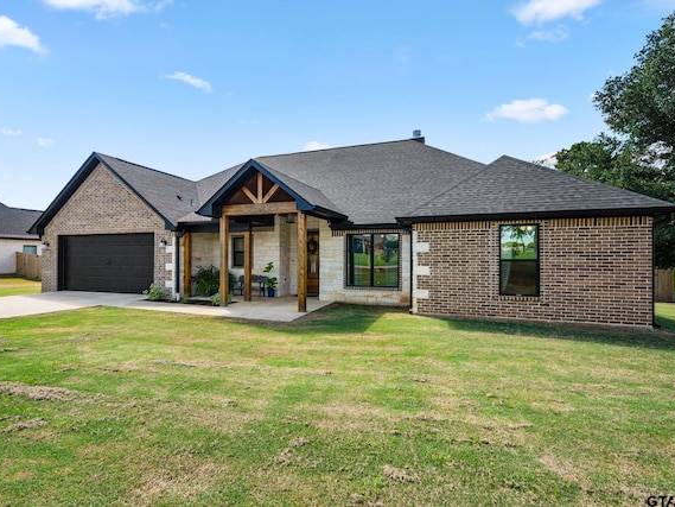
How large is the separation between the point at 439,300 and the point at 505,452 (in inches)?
281

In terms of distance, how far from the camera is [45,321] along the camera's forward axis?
8890 millimetres

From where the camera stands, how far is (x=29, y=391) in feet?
14.4

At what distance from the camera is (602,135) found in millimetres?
21988

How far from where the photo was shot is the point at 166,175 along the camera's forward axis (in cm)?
1759

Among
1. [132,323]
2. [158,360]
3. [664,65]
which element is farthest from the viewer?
[664,65]

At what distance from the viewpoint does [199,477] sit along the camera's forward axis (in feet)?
9.20

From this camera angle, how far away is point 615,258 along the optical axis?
8.81 meters

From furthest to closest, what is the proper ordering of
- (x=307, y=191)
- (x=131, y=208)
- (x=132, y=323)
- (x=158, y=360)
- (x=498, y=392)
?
(x=131, y=208) > (x=307, y=191) > (x=132, y=323) > (x=158, y=360) > (x=498, y=392)

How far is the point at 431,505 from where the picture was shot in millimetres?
2555

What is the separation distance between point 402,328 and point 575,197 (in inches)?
213

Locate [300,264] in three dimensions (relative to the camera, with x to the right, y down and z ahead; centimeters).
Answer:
(-105, 30, 1031)

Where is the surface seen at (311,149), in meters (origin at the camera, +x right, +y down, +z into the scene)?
(-1.35, -5.36, 18.68)

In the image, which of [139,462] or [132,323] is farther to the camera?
[132,323]

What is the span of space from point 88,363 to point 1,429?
81.7 inches

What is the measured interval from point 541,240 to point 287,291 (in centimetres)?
913

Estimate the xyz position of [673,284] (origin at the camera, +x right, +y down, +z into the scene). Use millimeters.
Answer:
(14951, 1372, 16765)

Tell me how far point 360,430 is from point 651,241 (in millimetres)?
8753

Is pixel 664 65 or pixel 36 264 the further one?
pixel 36 264

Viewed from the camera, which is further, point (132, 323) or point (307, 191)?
point (307, 191)

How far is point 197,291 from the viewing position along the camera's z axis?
47.0ft

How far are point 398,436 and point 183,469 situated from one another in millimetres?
1910

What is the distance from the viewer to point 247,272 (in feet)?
41.0
